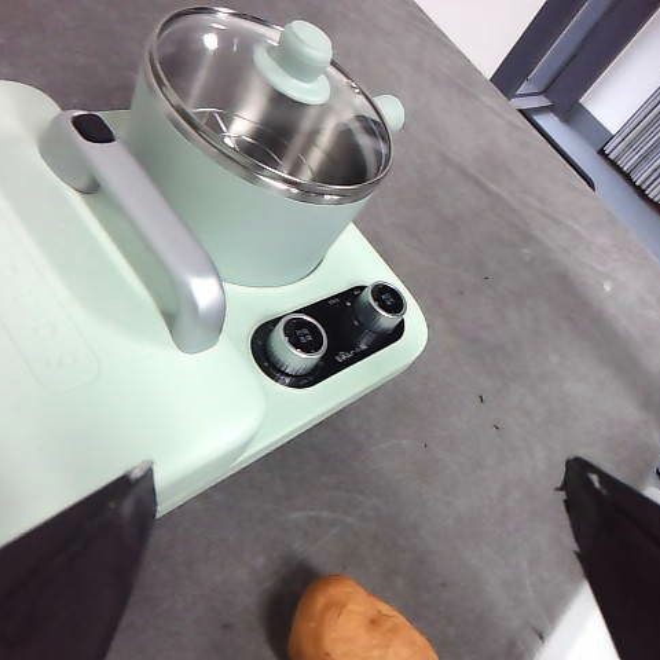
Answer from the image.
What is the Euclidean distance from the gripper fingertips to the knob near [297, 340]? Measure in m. 0.252 meters
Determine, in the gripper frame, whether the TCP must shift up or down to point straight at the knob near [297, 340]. down
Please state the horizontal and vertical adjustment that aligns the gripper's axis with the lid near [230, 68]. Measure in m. 0.090 meters left / 0.089 meters up
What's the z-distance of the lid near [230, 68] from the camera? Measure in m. 0.428 meters
